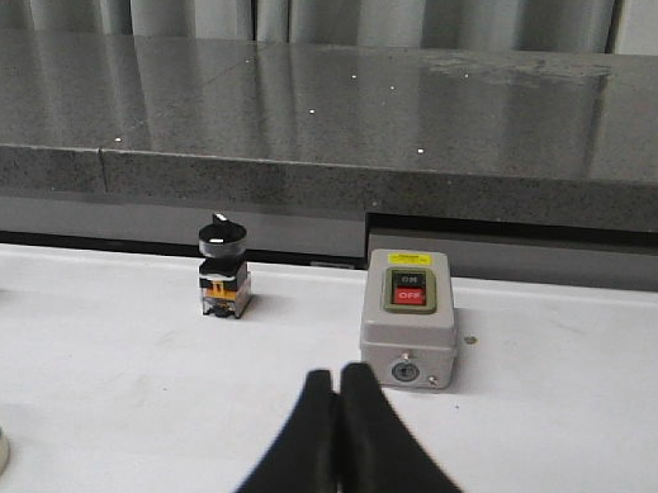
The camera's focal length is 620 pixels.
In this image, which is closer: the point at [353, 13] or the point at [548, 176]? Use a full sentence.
Measured from the camera, the closer of the point at [353, 13] and the point at [548, 176] is the point at [548, 176].
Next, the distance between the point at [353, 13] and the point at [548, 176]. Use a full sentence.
The distance of the point at [353, 13] from the point at [548, 176] is about 73.3cm.
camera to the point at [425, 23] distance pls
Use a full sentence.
The camera sees the point at [425, 23] at a depth of 106.5cm.
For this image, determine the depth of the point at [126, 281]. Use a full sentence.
From the lens, the point at [126, 281] is about 51.5cm away.
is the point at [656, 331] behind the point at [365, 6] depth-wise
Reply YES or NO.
NO
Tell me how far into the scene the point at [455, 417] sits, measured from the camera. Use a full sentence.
The z-distance from the camera to the point at [455, 417] is 37.5cm.
